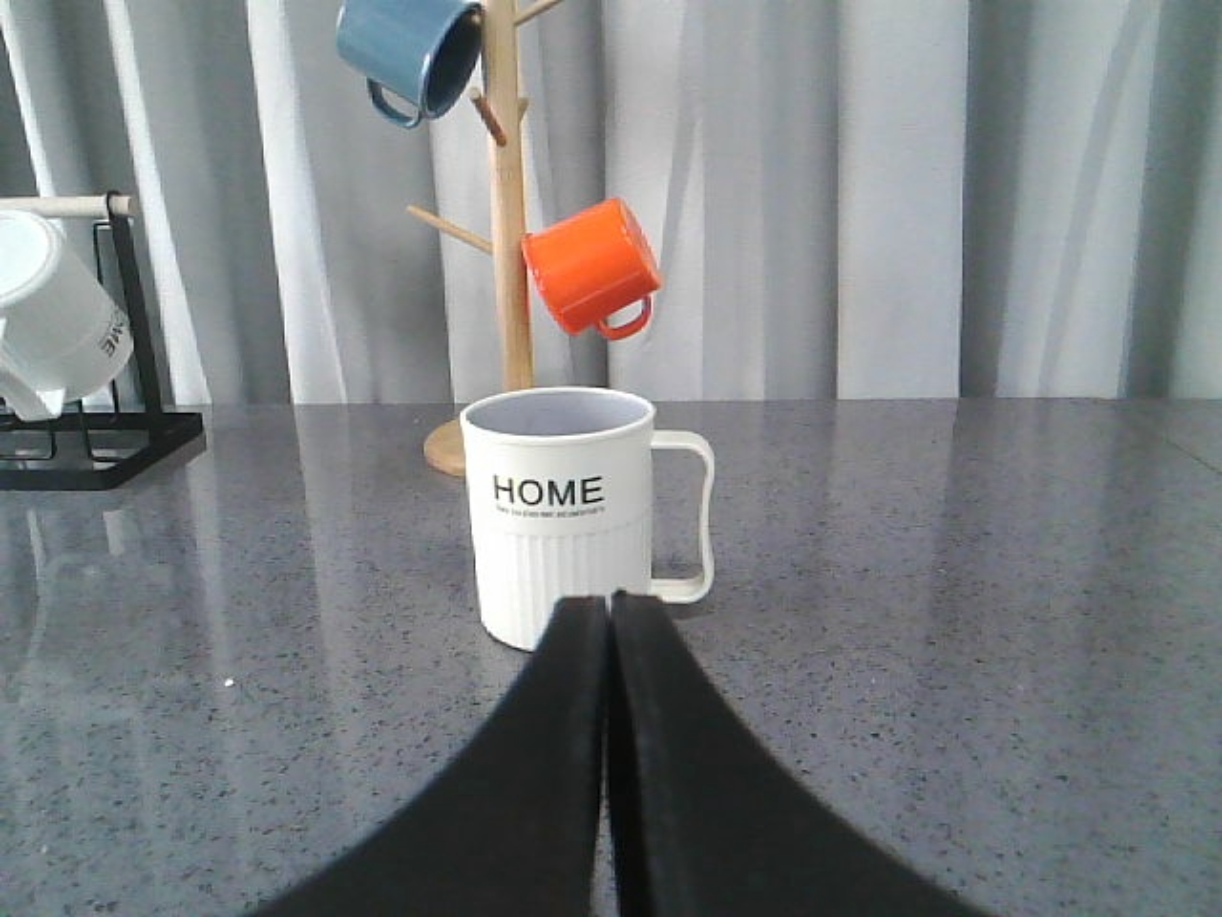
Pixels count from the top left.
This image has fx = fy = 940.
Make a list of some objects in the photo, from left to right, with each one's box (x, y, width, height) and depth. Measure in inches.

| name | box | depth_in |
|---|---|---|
| white curtain | [0, 0, 1222, 403] | 28.9 |
| white mug | [0, 210, 132, 210] | 22.6 |
| black dish rack | [0, 191, 204, 300] | 24.7 |
| blue mug | [336, 0, 147, 128] | 22.0 |
| wooden mug tree | [409, 0, 152, 476] | 23.1 |
| white mug | [460, 388, 254, 262] | 14.4 |
| orange mug | [521, 199, 142, 141] | 23.2 |

